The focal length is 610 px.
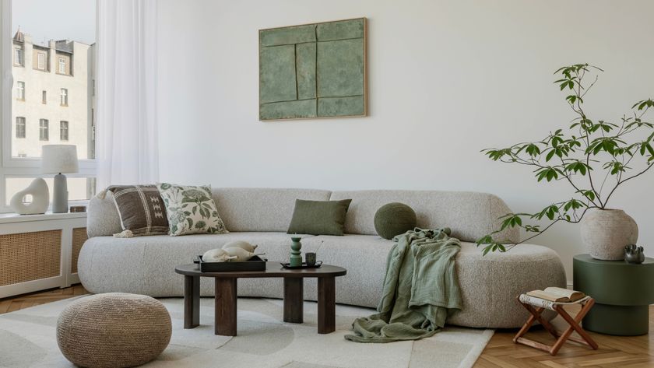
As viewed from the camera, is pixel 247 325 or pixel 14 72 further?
pixel 14 72

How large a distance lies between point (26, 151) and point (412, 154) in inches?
127

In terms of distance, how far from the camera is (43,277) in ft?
15.4

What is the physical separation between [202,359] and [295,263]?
33.1 inches

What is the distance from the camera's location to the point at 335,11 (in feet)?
17.5

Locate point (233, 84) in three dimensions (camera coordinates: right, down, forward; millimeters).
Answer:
(-891, -946, 5770)

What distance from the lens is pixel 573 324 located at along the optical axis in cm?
315

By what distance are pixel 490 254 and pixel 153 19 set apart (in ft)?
13.2

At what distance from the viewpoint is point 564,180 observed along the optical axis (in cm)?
456

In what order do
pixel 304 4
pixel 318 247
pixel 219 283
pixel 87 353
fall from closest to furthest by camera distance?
pixel 87 353 → pixel 219 283 → pixel 318 247 → pixel 304 4

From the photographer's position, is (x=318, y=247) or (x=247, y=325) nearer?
(x=247, y=325)

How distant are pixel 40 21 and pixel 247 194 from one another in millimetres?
2318

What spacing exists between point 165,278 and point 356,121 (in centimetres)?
207

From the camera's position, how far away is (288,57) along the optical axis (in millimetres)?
5516

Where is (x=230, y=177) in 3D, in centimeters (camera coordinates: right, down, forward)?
(-91, -6, 576)

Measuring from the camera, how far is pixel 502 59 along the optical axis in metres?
4.75

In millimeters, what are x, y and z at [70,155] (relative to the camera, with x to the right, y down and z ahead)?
(-2050, -230, 4855)

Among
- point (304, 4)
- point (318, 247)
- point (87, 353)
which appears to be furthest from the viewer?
point (304, 4)

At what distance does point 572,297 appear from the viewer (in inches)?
124

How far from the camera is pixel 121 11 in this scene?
5.64 meters

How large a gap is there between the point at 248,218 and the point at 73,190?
1.75 metres

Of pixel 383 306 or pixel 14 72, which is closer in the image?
pixel 383 306

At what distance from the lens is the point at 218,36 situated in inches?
229
